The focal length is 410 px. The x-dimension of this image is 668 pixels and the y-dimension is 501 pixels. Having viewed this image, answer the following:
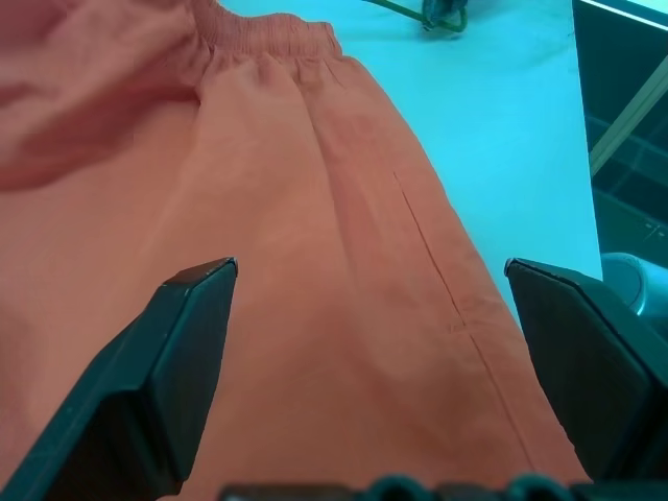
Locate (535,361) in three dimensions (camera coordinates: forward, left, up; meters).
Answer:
(0.091, -0.044, -0.025)

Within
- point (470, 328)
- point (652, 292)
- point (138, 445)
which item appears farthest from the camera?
point (652, 292)

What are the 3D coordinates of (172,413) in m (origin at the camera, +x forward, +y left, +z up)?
(0.065, 0.026, -0.026)

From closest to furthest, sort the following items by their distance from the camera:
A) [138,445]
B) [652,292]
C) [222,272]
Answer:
[138,445] → [222,272] → [652,292]

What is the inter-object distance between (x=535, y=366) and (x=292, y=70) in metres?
0.211

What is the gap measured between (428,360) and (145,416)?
9.2 centimetres

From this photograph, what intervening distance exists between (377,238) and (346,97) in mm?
100

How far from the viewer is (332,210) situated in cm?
16.4

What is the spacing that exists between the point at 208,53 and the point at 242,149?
9.2 cm

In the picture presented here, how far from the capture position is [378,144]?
200 millimetres

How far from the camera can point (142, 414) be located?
0.196ft

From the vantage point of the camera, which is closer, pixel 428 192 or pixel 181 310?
pixel 181 310

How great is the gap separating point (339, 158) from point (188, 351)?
13.8cm

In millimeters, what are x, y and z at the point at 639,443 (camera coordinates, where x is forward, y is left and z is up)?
(61, -45, -29)

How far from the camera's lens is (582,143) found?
0.870 feet

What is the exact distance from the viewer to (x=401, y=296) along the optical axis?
0.147 m

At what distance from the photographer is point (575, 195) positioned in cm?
23.5

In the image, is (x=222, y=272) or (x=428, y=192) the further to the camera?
(x=428, y=192)

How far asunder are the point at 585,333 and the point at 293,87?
0.603 ft

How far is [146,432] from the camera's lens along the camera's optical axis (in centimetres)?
6.2

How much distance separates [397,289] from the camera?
148mm

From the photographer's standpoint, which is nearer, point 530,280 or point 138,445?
point 138,445

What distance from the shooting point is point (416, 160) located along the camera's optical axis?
194mm
